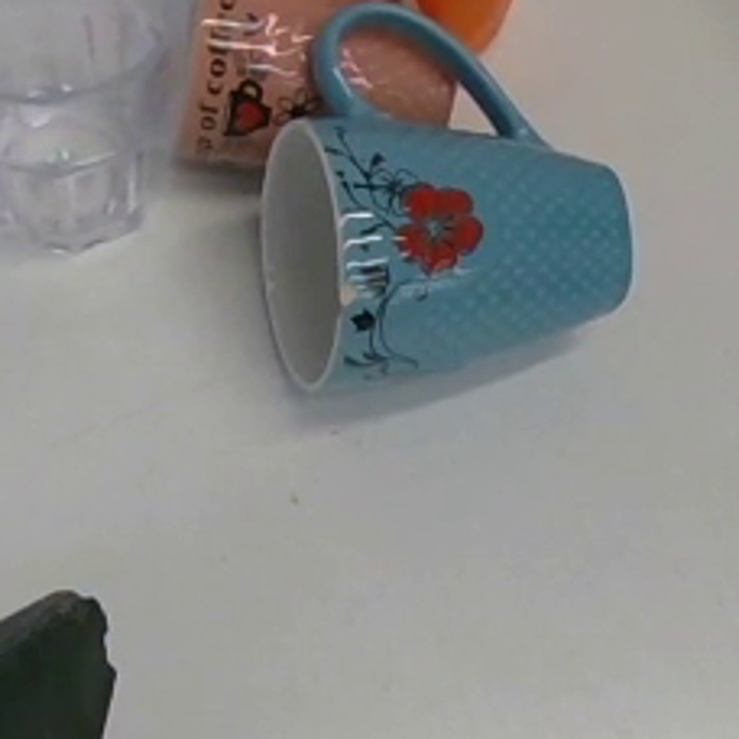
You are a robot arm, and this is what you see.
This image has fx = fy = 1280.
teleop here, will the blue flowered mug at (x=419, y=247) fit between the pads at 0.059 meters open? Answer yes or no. No
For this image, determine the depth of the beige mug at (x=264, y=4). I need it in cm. 39.6 centimeters
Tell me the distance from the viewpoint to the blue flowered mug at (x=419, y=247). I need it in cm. 36.1 centimeters
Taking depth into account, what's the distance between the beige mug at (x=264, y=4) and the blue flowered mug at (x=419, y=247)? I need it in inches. 4.0 inches
